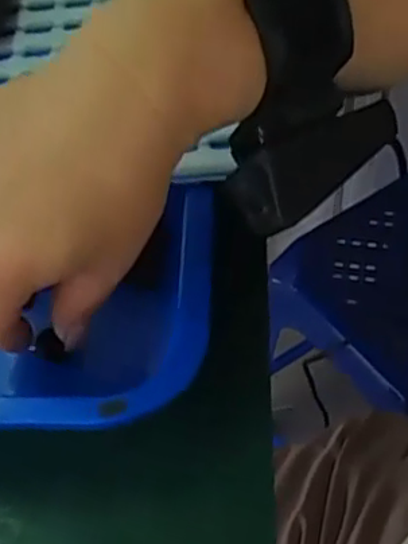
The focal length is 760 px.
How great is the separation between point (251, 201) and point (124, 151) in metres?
0.056

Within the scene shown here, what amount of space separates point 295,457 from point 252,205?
29.2 centimetres

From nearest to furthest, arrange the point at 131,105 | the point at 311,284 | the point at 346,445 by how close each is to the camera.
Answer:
the point at 131,105, the point at 346,445, the point at 311,284

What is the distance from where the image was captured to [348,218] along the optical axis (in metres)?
0.810

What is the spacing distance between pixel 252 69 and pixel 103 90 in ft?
0.163

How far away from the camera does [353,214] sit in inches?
31.91

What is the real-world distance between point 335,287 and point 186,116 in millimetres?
536

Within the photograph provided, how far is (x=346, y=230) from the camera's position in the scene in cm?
80.7

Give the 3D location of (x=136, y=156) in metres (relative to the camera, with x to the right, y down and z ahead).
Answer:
(-0.022, -0.037, 0.246)

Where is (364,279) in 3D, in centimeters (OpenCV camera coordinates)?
(16.3, 0.8, 77.1)

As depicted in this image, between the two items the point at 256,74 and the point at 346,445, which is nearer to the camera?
the point at 256,74

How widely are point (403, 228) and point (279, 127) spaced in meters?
0.560

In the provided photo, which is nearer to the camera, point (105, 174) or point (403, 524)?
point (105, 174)

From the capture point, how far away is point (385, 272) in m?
0.779

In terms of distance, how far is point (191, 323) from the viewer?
11.63 inches

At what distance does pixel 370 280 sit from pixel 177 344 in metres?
0.513

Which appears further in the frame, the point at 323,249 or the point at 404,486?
the point at 323,249

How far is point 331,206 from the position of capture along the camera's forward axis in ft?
2.665

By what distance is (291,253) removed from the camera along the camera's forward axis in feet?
2.559

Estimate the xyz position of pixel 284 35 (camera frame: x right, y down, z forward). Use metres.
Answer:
(0.026, -0.077, 0.254)

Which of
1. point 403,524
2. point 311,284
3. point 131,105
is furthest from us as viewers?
point 311,284

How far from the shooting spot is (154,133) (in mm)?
244

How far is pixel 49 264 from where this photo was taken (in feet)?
0.832
